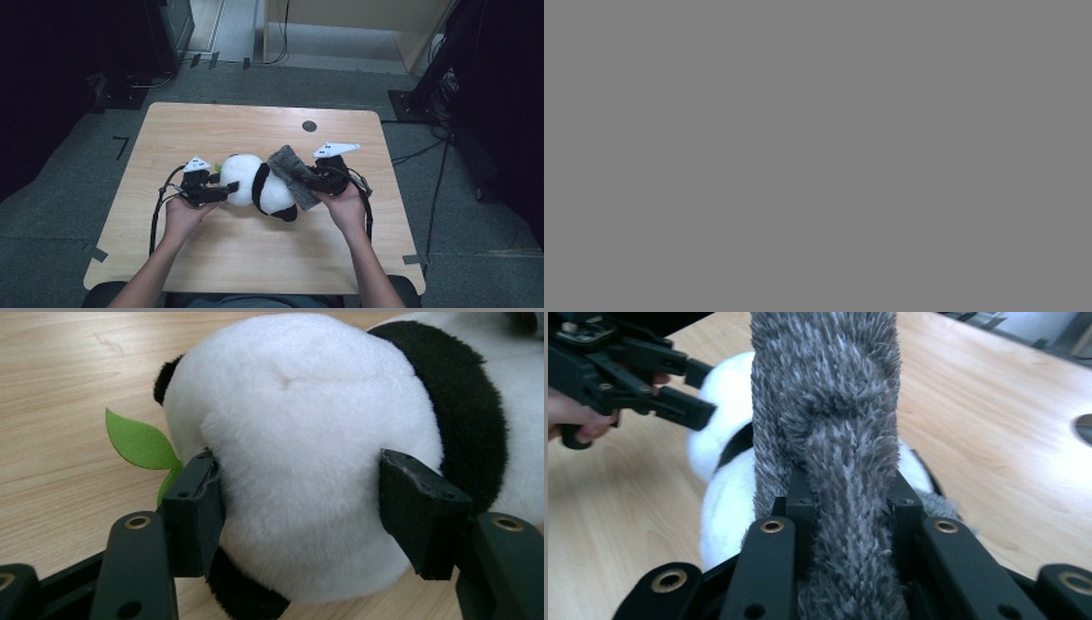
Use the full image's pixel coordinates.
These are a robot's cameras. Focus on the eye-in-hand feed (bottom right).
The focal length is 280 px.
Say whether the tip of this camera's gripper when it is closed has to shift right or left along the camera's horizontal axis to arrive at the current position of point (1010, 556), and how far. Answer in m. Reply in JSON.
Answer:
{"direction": "right", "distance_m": 0.141}

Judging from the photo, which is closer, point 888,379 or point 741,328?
point 888,379

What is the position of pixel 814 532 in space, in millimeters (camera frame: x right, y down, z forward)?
(-1, 18, 78)

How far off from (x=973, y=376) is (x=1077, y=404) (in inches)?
4.13

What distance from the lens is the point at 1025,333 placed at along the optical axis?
1377mm

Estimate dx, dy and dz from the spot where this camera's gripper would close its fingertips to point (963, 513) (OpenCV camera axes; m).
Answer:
(0.115, 0.035, 0.128)

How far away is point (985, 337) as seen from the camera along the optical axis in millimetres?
371

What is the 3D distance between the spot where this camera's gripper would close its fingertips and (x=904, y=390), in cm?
25.6

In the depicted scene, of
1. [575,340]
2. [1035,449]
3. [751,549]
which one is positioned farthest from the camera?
[1035,449]

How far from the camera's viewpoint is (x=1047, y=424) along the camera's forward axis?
0.28 meters

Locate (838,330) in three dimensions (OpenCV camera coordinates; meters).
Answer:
(0.006, -0.039, 0.081)

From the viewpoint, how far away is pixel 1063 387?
30.8 cm

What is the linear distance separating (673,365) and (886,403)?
237 mm

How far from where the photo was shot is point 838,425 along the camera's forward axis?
8.0 centimetres

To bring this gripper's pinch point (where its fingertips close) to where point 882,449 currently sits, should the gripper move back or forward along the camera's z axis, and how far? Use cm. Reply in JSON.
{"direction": "back", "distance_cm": 3.2}

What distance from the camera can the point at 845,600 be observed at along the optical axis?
7.1 cm

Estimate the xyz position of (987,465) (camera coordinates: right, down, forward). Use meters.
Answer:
(0.160, 0.000, 0.264)

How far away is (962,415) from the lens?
301 millimetres

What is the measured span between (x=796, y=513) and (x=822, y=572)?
0.02 m

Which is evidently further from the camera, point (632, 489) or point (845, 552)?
point (632, 489)

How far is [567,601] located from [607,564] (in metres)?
0.04

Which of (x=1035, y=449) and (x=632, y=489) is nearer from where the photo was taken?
(x=1035, y=449)

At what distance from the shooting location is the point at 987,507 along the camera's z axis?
0.789ft

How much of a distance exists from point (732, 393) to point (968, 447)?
0.746ft

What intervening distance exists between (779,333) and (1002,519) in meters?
0.24

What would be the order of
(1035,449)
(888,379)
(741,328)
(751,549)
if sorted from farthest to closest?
1. (741,328)
2. (1035,449)
3. (888,379)
4. (751,549)

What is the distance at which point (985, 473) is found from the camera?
25.9 cm
